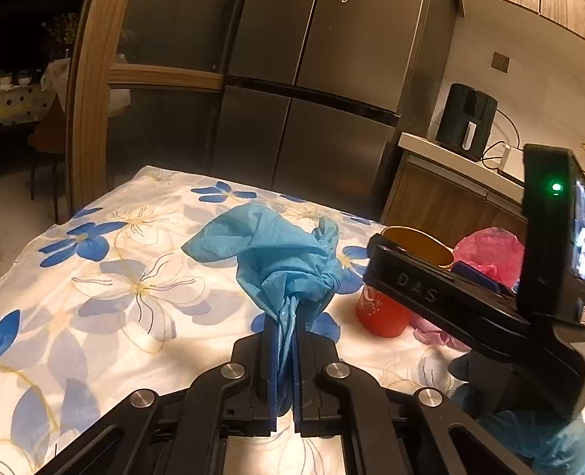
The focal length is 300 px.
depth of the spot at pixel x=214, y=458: 5 centimetres.
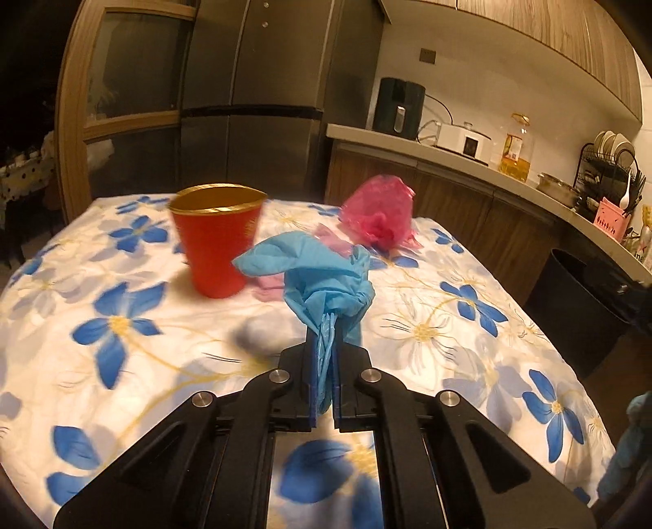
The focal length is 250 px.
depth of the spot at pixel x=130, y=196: 38 centimetres.
